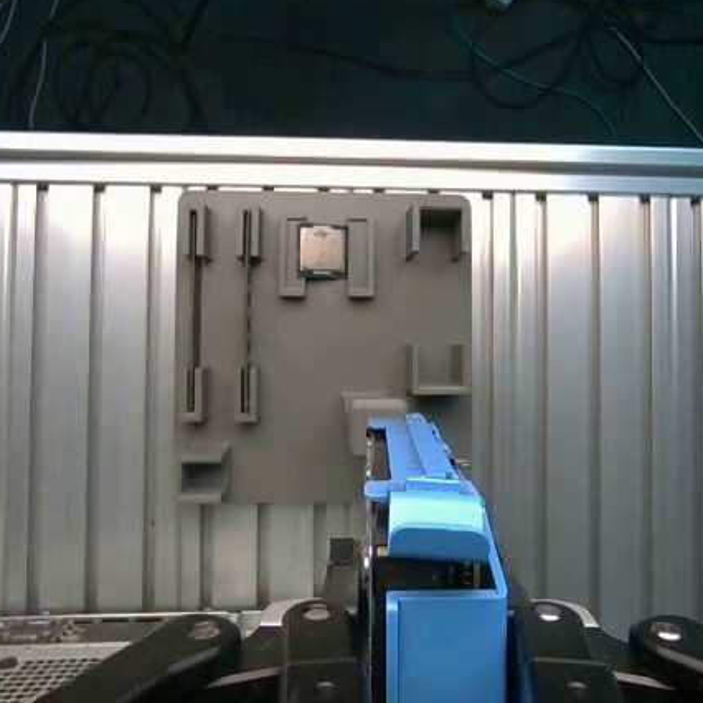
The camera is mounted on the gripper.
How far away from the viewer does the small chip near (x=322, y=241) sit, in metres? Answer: Approx. 0.453 metres
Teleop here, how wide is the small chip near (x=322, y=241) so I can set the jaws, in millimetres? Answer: Approx. 32 millimetres
